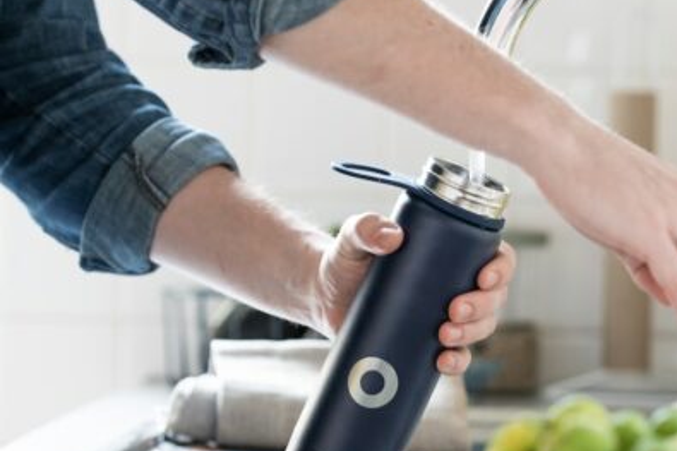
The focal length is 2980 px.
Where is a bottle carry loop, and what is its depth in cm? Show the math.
Pixel: (417, 192)
Opposite edges: (333, 163), (503, 227)
Apparent span = √((503 - 333)² + (227 - 163)²) = 182 px
True span ≈ 12.4 cm
Distance = focal length · true span / apparent span = 2980 · 12.4 / 182 = 203.0 cm
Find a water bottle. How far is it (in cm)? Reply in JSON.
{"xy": [395, 330], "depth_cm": 204.5}
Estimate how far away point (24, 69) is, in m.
2.56
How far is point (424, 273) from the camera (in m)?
2.04
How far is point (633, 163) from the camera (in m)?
1.89
